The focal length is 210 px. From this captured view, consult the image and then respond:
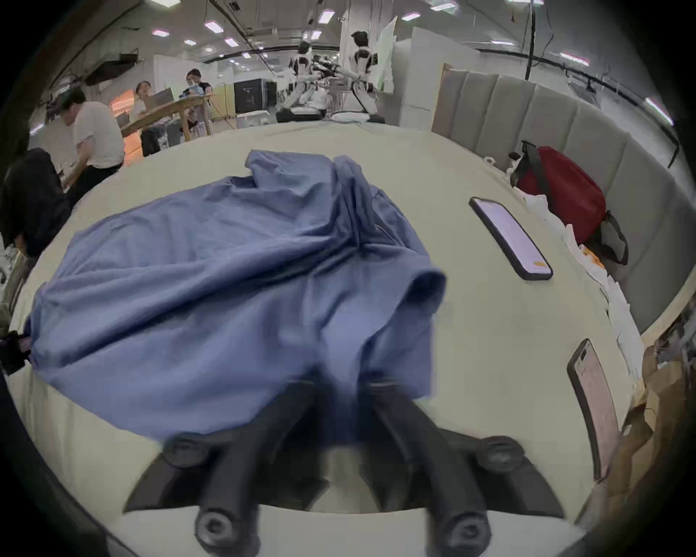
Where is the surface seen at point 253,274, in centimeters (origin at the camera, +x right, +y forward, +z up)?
(-6.6, 13.4, 0.3)

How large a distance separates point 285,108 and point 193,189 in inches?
133.91

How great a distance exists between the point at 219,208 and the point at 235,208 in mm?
22

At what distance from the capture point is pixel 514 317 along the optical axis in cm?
14.3

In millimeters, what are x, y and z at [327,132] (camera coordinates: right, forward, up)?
(-61, 502, 427)

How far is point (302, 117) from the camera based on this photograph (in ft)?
8.149

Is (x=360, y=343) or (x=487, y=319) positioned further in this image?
(x=487, y=319)

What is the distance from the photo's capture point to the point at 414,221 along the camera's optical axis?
0.215 m

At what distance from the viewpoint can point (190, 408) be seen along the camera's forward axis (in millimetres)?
77

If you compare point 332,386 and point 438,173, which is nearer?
point 332,386

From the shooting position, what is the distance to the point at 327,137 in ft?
1.496

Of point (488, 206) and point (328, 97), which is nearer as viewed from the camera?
point (488, 206)

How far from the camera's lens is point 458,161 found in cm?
43.1

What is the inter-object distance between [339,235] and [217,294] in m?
0.104

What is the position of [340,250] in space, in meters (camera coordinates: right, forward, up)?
(-0.006, 0.160, 0.022)

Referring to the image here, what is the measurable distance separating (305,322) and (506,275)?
0.203 m

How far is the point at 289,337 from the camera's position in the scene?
4.49 inches

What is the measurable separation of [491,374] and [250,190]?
0.276 meters

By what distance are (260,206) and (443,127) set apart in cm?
90.4

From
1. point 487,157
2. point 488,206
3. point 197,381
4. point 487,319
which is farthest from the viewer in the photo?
point 487,157

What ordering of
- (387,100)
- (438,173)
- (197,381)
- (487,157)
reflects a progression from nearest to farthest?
1. (197,381)
2. (438,173)
3. (487,157)
4. (387,100)

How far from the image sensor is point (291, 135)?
468 millimetres

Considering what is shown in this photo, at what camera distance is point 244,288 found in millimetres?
131
